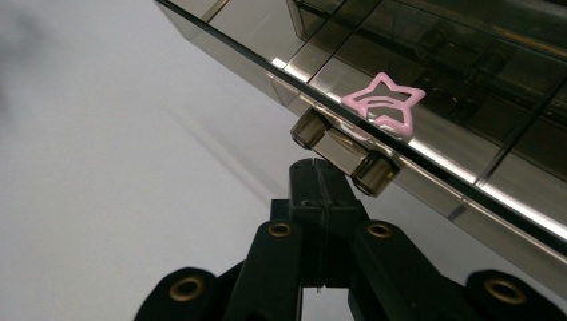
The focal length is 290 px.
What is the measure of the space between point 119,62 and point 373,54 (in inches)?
9.23

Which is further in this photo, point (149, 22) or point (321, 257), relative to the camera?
point (149, 22)

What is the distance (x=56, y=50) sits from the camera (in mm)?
314

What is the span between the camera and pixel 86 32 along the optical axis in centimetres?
31.2

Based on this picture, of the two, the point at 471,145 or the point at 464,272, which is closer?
the point at 464,272

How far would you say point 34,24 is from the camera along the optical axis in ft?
1.15

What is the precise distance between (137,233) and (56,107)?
0.17m

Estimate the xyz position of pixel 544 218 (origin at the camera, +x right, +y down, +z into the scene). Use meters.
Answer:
(0.121, 0.027, 0.134)

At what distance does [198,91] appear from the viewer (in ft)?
0.75

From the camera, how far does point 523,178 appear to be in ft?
0.47

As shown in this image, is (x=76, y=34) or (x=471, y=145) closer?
(x=471, y=145)

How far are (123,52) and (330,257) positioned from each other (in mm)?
291

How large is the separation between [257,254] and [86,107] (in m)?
0.27

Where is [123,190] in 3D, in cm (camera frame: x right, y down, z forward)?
(-11.7, 2.2, 21.3)

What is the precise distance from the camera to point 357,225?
72mm

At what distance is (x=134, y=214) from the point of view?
20.2 cm

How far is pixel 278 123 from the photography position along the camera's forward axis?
7.73 inches
